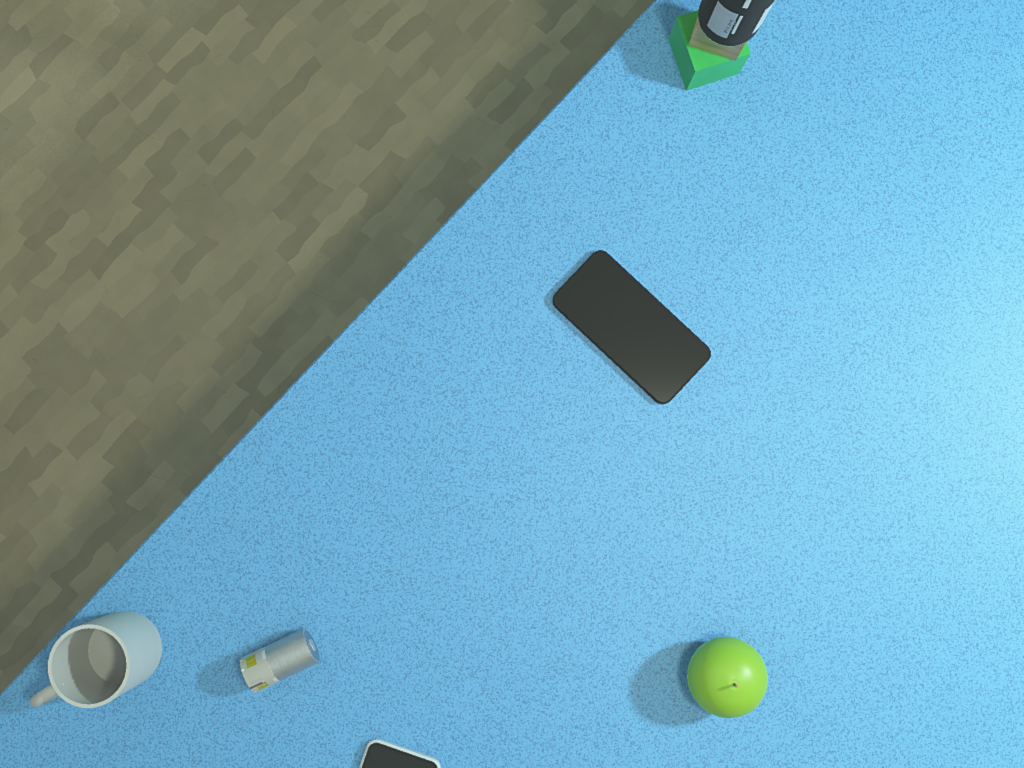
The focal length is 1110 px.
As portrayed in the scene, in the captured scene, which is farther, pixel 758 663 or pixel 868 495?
pixel 868 495

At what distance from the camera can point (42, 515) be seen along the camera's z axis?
164.9 cm

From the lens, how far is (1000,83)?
1.023 meters

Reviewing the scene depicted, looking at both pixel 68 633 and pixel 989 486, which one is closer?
pixel 68 633

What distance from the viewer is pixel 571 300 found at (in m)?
1.002

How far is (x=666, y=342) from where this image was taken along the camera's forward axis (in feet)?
3.279

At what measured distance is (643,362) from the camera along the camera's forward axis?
99.8cm

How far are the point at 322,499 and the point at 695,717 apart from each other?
0.386 meters

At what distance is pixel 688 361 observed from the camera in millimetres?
998

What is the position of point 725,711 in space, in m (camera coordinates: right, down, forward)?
(0.180, 0.276, 0.932)

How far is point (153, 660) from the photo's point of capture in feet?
3.177

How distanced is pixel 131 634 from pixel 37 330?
88.2 centimetres

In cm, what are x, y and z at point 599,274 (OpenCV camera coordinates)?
(7.9, -9.9, 100.4)

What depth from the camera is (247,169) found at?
168.3 cm

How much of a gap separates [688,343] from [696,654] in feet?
0.896

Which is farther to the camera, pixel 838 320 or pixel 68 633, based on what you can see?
pixel 838 320

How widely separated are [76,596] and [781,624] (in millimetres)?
1103
